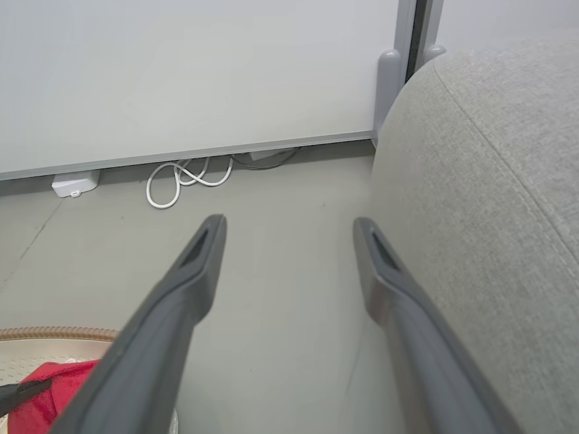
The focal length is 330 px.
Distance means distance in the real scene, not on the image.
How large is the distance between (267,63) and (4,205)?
2.344 feet

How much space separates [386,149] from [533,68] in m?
0.148

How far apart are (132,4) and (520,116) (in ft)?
1.839

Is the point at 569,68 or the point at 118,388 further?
the point at 569,68

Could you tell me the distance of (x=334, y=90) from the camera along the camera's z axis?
608 mm

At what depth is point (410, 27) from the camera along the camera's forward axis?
0.534 metres

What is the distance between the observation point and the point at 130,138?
664 mm

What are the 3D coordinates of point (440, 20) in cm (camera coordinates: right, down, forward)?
(25.5, -33.2, 52.3)

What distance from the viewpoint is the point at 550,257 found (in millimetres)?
143

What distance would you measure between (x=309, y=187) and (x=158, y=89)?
1.150 ft

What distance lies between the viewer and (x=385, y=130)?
36.5 centimetres

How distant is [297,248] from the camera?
1.912 feet

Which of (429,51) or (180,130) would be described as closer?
(429,51)

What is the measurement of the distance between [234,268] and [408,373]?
518 mm

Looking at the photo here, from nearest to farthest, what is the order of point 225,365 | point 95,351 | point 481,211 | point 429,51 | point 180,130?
point 481,211 < point 95,351 < point 225,365 < point 429,51 < point 180,130

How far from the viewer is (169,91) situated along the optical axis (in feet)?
1.950

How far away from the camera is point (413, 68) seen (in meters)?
0.587

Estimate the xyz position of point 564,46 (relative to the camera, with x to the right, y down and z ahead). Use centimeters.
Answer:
(21.9, -13.6, 24.0)

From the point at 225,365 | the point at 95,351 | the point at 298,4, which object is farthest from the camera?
the point at 298,4

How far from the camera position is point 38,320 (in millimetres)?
530

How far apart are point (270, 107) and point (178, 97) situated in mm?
176

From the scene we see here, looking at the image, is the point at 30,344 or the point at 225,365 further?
the point at 225,365

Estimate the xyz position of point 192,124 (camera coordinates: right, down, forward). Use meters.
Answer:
(-0.197, -0.188, 0.645)
